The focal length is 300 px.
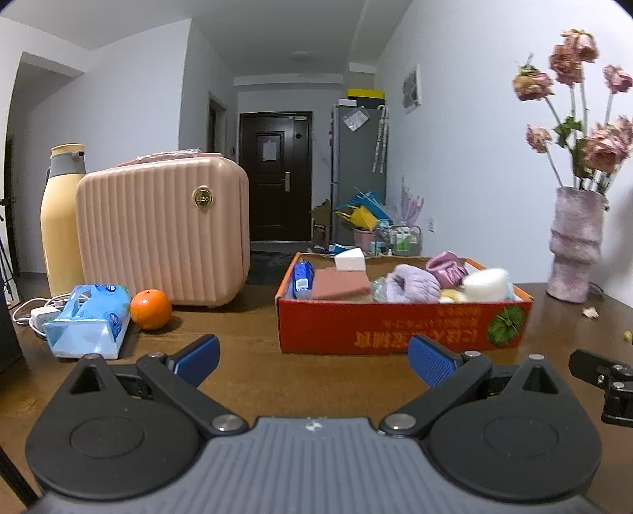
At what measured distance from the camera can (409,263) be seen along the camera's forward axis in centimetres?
52.5

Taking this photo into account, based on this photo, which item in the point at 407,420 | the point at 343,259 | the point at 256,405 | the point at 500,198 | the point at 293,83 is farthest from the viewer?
the point at 293,83

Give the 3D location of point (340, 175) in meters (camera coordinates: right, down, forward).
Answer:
(0.253, -0.891, 2.871)

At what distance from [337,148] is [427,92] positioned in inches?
49.44

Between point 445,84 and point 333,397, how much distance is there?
5.928ft

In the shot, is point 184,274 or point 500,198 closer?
point 184,274

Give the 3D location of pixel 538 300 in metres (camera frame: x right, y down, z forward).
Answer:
(0.457, 0.073, 0.476)

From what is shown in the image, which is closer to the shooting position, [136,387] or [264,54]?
[136,387]

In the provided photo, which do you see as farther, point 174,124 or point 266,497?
point 174,124

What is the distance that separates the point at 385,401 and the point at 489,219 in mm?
1181

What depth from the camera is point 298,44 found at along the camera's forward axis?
9.276ft

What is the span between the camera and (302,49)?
2.96 metres

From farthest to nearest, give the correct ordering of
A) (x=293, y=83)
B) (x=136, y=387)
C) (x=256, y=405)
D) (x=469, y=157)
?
1. (x=293, y=83)
2. (x=469, y=157)
3. (x=256, y=405)
4. (x=136, y=387)

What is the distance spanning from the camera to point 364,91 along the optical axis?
9.051 ft

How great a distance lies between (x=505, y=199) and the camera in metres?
1.01

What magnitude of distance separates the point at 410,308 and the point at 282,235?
4.57 metres

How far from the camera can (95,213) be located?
1.244 ft

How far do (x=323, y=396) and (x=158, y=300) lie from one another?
0.26m

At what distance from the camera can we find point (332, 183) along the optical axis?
114.85 inches

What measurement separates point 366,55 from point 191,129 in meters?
2.16

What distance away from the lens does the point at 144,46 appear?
1980 mm

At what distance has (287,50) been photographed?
300.8cm

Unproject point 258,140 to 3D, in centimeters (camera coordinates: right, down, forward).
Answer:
(-89.1, -195.7, 436.0)
